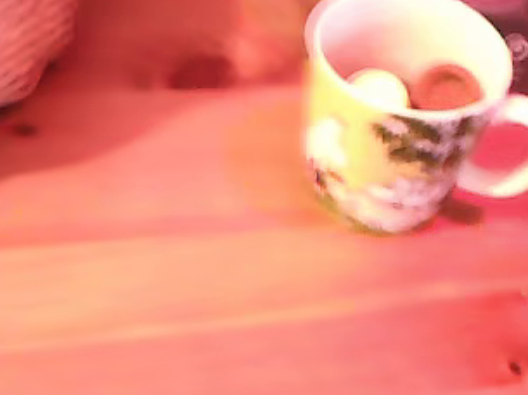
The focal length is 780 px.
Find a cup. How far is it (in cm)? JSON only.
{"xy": [386, 165], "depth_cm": 31.5}
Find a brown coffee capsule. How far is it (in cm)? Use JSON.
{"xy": [445, 87], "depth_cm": 34.8}
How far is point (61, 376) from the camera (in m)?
0.289
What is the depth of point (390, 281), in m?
0.341
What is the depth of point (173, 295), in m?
0.318
